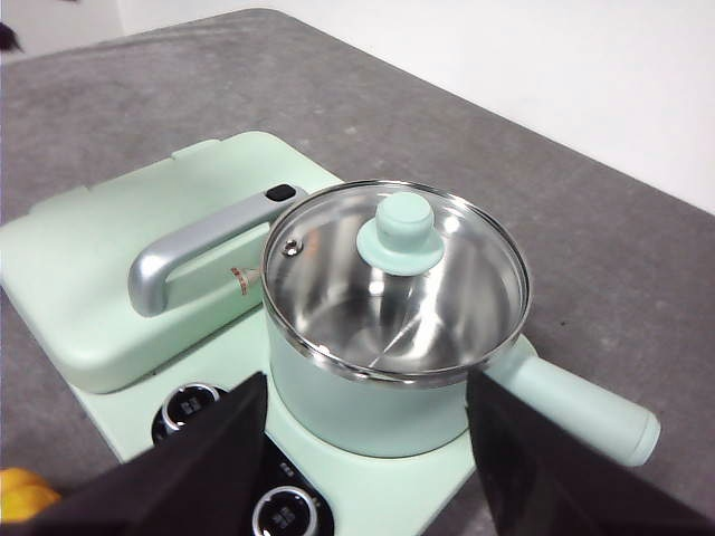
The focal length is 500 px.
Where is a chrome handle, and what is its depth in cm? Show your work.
Location: (196, 248)
Endpoints: (130, 298), (267, 188)
Apparent size = √((267 − 130)² + (298 − 188)²) = 176 px
Actual size ≈ 11.7 cm
Depth = focal length × actual size ÷ apparent size = 500 × 11.7 ÷ 176 = 33.2 cm
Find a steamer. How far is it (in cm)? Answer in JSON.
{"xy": [368, 408], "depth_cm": 26.6}
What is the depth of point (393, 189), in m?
0.34
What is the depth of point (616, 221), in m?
0.58
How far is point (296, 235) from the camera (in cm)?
31.6
